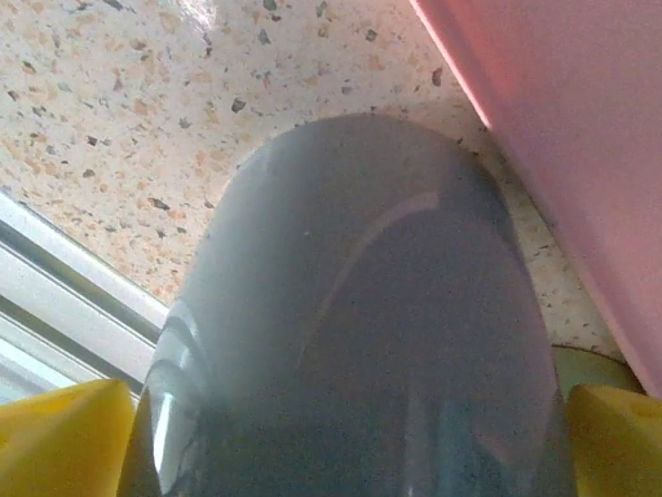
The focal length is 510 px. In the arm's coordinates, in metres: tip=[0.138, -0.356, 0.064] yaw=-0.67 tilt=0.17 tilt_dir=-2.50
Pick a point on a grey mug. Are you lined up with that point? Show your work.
Grey mug: pixel (352, 302)
Spot straight below the gripper: (355, 237)
Error right in the picture ≈ 0.001 m
Error up in the picture ≈ 0.028 m, ignoring height (the point only appears below the landing spot because of the viewpoint)
Picture right, in the arm's axes = (cos(yaw), sin(yaw)) = (cos(-0.67), sin(-0.67)) = (0.784, -0.621)
Picture up, in the arm's axes = (-sin(yaw), cos(yaw)) = (0.621, 0.784)
Move = error right * picture right + error up * picture up = 0.001 * (0.784, -0.621) + 0.028 * (0.621, 0.784) = (0.018, 0.021) m
Goal = tip + move = (0.138, -0.356) + (0.018, 0.021) = (0.156, -0.335) m
Length of the move = sqrt(0.018^2 + 0.021^2) = 0.028 m
Lined up (within 0.02 m)? 0.028 >= 0.02, so no
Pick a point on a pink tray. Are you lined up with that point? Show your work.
Pink tray: pixel (623, 108)
Spot straight below the gripper: (355, 237)
Error right in the picture ≈ 0.058 m
Error up in the picture ≈ 0.038 m
Picture right, in the arm's axes = (cos(yaw), sin(yaw)) = (cos(-0.67), sin(-0.67)) = (0.784, -0.621)
Picture up, in the arm's axes = (-sin(yaw), cos(yaw)) = (0.621, 0.784)
Move = error right * picture right + error up * picture up = 0.058 * (0.784, -0.621) + 0.038 * (0.621, 0.784) = (0.069, -0.006) m
Goal = tip + move = (0.138, -0.356) + (0.069, -0.006) = (0.207, -0.362) m
Length of the move = sqrt(0.069^2 + (-0.006)^2) = 0.069 m
Lined up (within 0.02 m)? 0.069 >= 0.02, so no
